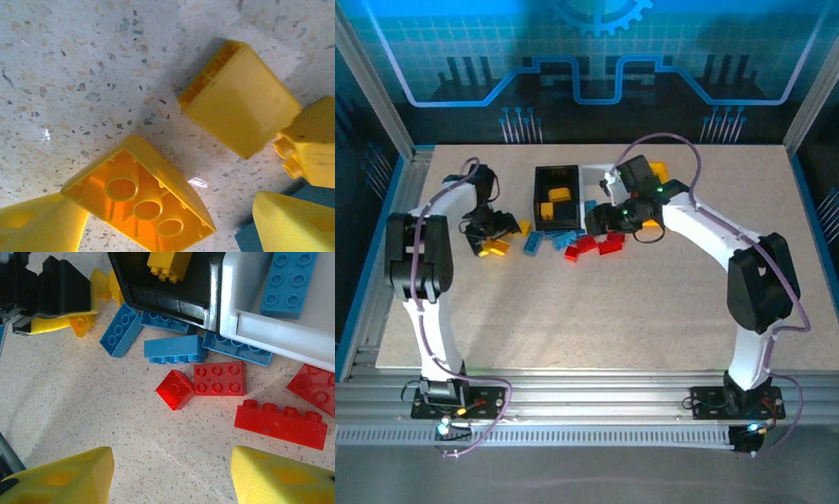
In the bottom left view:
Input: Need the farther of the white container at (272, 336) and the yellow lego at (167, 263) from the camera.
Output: the yellow lego
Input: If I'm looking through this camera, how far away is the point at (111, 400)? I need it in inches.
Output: 11.5 in
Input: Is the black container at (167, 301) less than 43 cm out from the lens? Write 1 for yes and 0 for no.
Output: 1
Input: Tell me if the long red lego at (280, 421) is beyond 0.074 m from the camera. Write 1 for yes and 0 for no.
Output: 1
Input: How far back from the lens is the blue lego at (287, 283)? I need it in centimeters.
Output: 16.5 cm
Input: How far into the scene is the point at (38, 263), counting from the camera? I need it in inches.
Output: 15.7 in
